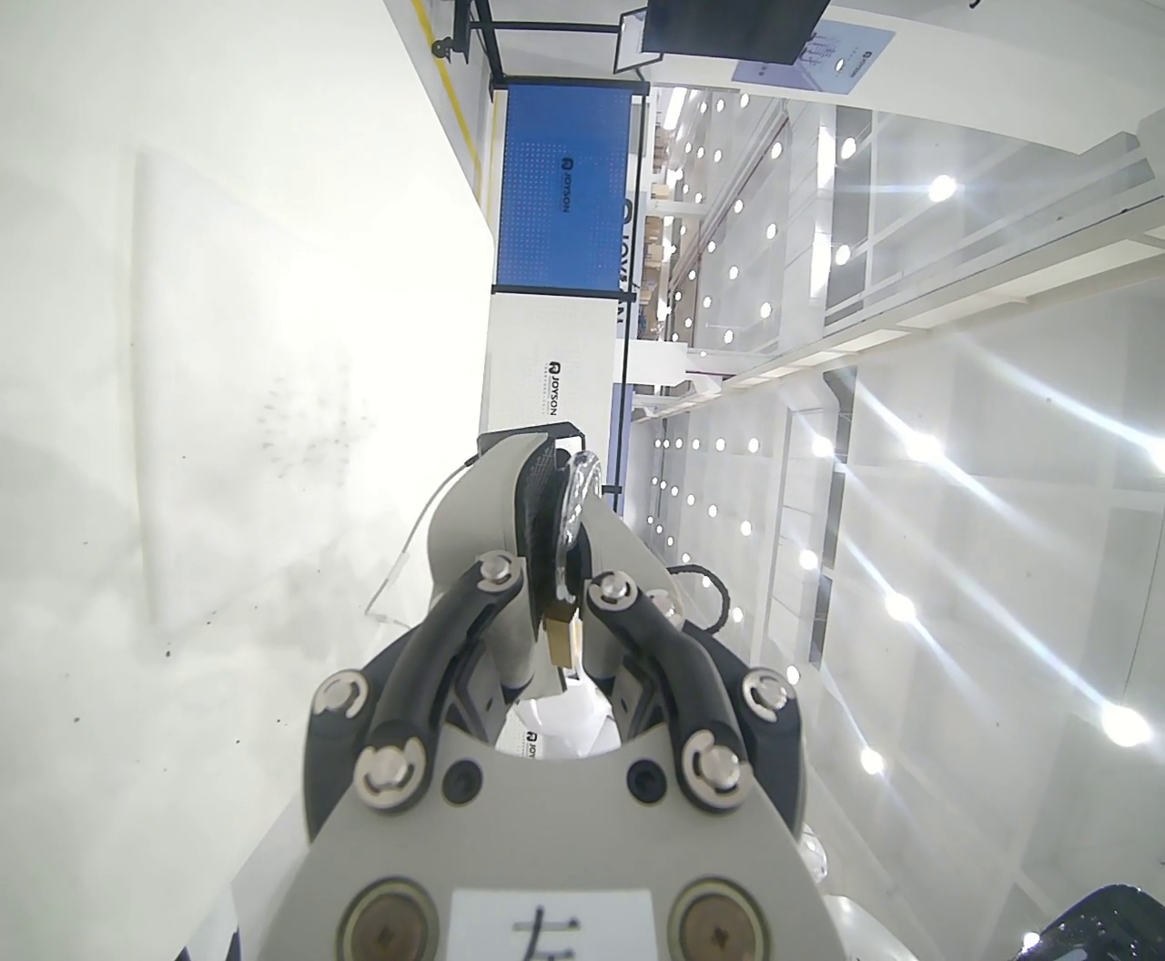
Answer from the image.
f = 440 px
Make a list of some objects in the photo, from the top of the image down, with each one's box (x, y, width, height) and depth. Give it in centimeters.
black monitor: [643, 0, 186, 65], 208.7 cm
blue partition panel: [497, 85, 135, 209], 337.7 cm
white sheet: [134, 155, 291, 475], 23.7 cm
white partition panel: [483, 294, 135, 166], 356.6 cm

